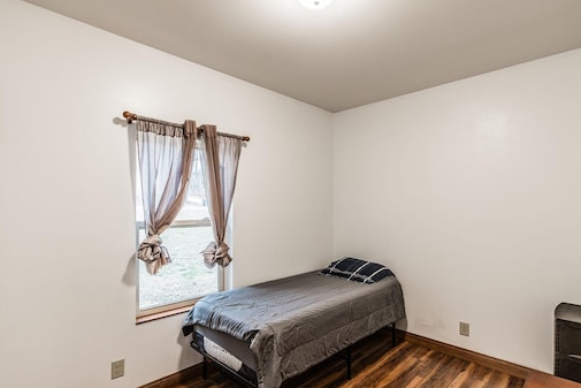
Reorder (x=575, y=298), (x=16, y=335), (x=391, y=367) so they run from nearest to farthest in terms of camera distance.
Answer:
(x=16, y=335), (x=575, y=298), (x=391, y=367)

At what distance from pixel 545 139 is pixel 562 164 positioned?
22 centimetres

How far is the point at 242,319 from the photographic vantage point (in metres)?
2.12

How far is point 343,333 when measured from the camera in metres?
2.45

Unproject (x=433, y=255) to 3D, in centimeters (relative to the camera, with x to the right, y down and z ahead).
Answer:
(143, 62, 308)

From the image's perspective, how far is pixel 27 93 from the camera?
1.92 metres

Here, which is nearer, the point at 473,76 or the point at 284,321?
the point at 284,321

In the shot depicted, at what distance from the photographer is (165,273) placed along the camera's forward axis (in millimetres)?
2495

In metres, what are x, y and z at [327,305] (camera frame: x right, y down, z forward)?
(0.29, 0.88, 2.42)

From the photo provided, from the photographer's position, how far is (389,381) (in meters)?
2.48

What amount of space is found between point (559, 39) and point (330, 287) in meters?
2.60

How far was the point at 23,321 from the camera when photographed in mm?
1848

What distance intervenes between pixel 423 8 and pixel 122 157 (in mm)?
2174

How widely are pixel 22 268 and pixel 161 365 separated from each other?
3.83ft

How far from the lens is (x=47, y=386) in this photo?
1.90m

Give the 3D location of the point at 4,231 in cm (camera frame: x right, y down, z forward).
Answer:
(-161, 22, 181)

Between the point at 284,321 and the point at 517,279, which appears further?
the point at 517,279

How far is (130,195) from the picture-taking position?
228 cm

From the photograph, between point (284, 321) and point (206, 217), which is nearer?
point (284, 321)

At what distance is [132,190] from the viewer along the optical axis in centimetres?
229

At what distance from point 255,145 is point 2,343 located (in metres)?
2.28

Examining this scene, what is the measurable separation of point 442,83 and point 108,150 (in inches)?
116

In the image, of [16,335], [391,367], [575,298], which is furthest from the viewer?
[391,367]
